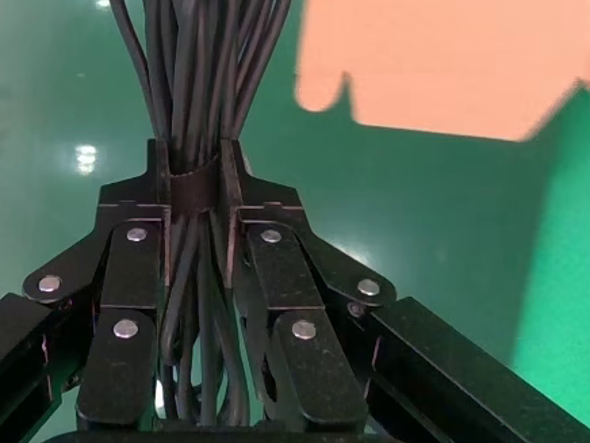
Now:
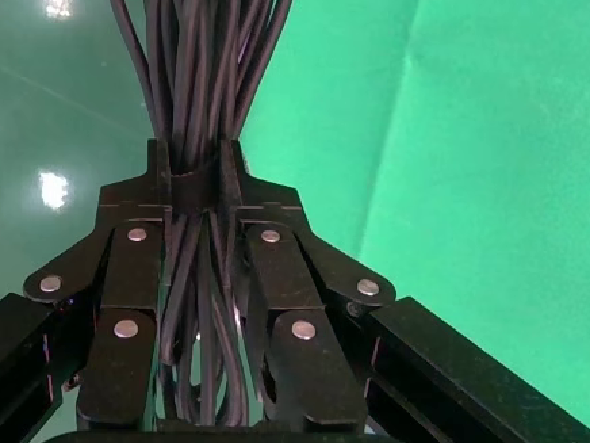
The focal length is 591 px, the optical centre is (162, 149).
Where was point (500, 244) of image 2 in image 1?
out of view
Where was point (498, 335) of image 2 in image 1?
out of view
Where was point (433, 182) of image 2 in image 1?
out of view
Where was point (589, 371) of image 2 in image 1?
out of view
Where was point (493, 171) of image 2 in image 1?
out of view
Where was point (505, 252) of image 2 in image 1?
out of view
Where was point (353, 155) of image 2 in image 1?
out of view
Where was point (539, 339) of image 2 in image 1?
out of view
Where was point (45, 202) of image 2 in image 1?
out of view
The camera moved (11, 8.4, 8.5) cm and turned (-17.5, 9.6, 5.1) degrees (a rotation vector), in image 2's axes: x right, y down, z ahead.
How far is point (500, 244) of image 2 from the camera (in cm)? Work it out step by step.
Match in image 1: out of view, so can't triangulate
Depth by eye ≈ 35.2 cm
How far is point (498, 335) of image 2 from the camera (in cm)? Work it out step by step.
Match in image 1: out of view, so can't triangulate
Depth by eye ≈ 36.8 cm
